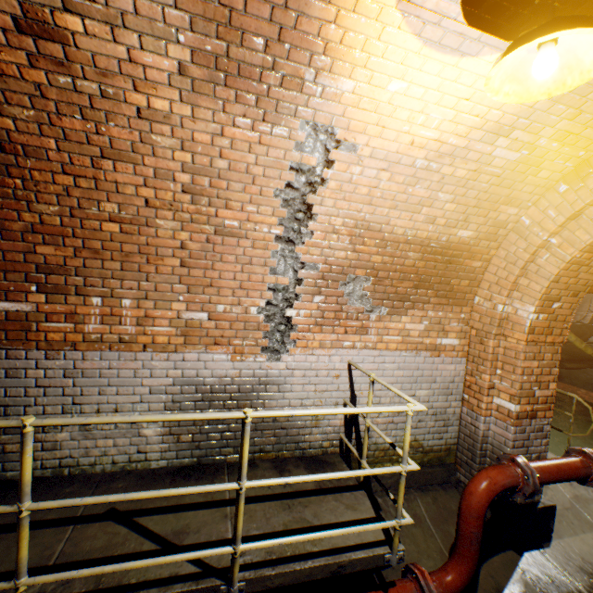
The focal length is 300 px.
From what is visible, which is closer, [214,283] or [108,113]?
[108,113]

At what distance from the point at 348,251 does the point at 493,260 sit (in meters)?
2.03

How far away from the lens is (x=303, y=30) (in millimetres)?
1885

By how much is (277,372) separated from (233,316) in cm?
86

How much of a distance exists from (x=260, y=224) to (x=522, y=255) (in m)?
3.12

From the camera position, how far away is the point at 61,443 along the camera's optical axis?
9.79 feet

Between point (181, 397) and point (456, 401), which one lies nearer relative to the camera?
point (181, 397)

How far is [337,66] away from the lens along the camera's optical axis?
2.09m

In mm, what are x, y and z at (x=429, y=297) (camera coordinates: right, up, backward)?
(1767, -18, -3939)

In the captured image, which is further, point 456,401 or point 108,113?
point 456,401

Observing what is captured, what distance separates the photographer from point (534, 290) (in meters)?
3.53

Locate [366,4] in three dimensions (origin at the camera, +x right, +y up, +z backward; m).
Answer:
(0.41, 1.73, -1.75)

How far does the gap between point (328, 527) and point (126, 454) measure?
219cm

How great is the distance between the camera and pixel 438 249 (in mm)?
3674

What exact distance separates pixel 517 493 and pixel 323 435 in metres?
2.01

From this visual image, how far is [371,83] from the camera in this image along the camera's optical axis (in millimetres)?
2215

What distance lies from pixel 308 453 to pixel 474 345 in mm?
2695

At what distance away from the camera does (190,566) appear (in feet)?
7.18

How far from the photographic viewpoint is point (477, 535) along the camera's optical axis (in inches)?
107

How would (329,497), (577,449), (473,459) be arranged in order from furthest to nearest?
(473,459) → (577,449) → (329,497)

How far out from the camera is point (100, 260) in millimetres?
2863

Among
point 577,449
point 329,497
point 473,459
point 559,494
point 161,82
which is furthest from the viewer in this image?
point 559,494

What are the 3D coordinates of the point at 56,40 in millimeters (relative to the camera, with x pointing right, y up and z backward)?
(-1522, 1622, -1877)
